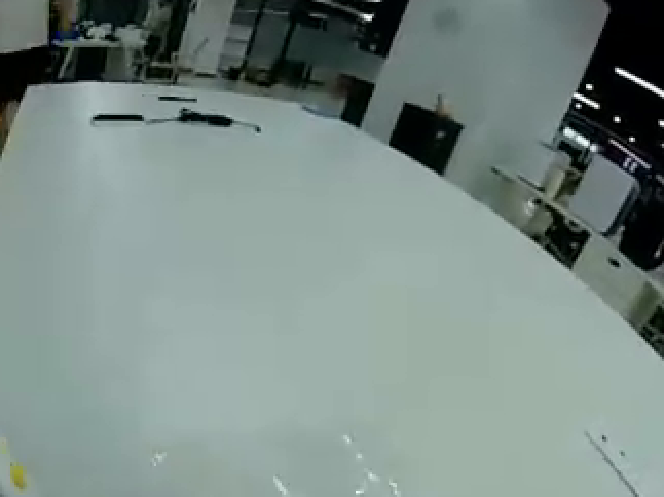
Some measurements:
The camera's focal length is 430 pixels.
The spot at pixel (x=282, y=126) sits 49.1 inches from the camera.
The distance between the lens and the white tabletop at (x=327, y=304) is 18.2 inches.
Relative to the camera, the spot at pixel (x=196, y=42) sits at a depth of 179.1 inches.
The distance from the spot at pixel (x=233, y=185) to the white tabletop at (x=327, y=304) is 12.5 inches.
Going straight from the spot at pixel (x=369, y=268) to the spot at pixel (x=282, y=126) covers 31.5 inches.
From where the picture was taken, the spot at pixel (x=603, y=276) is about 74.5 inches away.
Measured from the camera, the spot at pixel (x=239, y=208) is 24.1 inches away.
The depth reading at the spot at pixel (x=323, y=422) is 12.2 inches.
